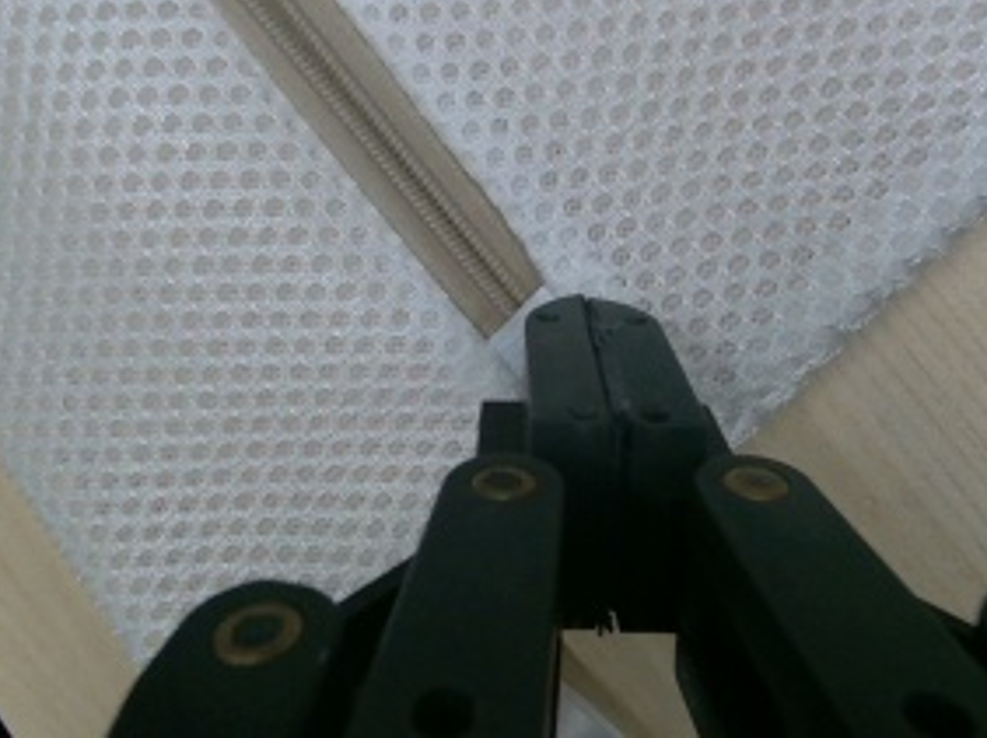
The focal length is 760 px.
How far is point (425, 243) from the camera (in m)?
0.115
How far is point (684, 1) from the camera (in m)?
0.096
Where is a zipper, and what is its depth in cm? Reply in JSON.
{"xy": [358, 92], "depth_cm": 11.6}
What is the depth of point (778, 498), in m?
0.065
